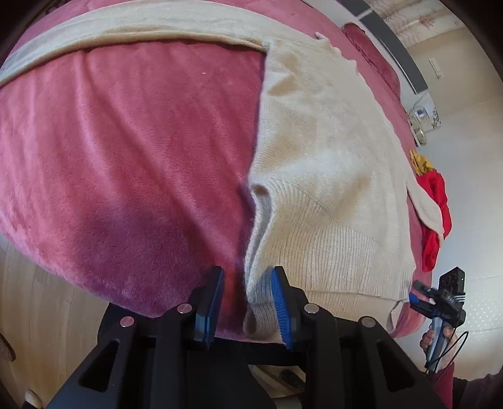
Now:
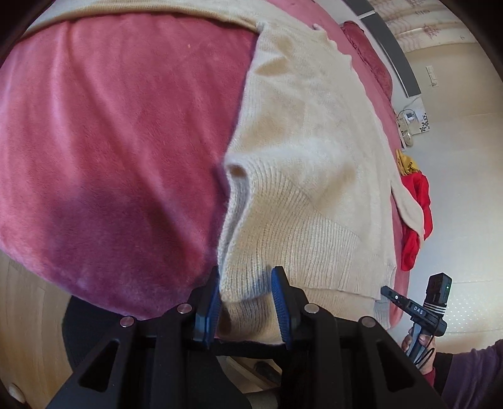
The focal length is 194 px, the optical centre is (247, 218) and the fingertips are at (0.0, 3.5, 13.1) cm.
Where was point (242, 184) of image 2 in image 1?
[266, 202]
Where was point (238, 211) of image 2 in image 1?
[263, 225]
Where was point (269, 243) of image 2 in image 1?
[291, 252]
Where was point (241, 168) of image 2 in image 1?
[264, 188]
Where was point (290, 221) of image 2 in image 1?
[309, 232]
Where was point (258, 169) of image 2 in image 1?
[278, 187]
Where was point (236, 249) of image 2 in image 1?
[262, 258]
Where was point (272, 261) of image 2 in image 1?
[295, 268]
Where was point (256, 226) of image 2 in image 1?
[279, 238]
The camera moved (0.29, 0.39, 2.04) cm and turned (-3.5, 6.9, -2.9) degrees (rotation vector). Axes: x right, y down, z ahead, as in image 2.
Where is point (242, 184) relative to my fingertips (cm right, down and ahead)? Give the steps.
Same point in image 1: (266, 202)
Lens distortion: small
With the camera's turn undone = (266, 202) rotated by (3.5, -6.9, 2.9) degrees = (244, 190)
Disparity in y = 190 - 184 = 6 px, too small to triangulate
Depth ≈ 12.0 cm
Right of the camera = (x - centre x) × depth / focal length = (242 - 247) × 12.0 / 194 = -0.3 cm
Down from the camera = (y - centre y) × depth / focal length = (184 - 218) × 12.0 / 194 = -2.1 cm
Offset = (right, down, depth) - fingertips = (-0.3, -2.1, 12.0) - (0.0, 3.5, 13.1) = (-0.3, -5.6, -1.1) cm
Between the fingers? no
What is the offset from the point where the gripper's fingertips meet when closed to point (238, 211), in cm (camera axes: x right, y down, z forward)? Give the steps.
Same point in image 1: (263, 225)
Lens distortion: small
With the camera's turn undone = (263, 225) rotated by (3.5, -6.9, 2.9) degrees = (240, 213)
Disparity in x = 240 - 238 = 2 px, too small to triangulate
Depth ≈ 11.8 cm
Right of the camera = (x - centre x) × depth / focal length = (238 - 247) × 11.8 / 194 = -0.5 cm
Down from the camera = (y - centre y) × depth / focal length = (211 - 218) × 11.8 / 194 = -0.4 cm
Offset = (right, down, depth) - fingertips = (-0.5, -0.4, 11.8) - (0.0, 3.5, 13.1) = (-0.5, -3.9, -1.3) cm
Between the fingers? no
